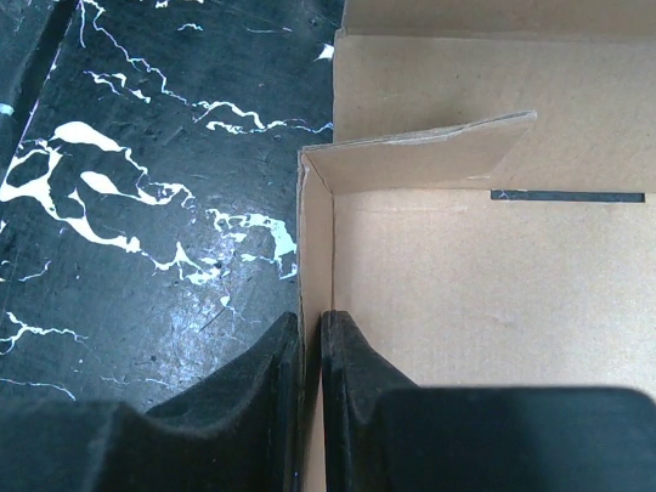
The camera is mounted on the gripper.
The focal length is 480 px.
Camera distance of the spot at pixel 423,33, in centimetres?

12.1

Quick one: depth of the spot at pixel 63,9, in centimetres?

19.1

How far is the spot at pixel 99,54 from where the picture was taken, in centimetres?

18.8

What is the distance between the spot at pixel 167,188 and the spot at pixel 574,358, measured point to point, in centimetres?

16.5

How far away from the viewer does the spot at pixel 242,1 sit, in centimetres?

18.8

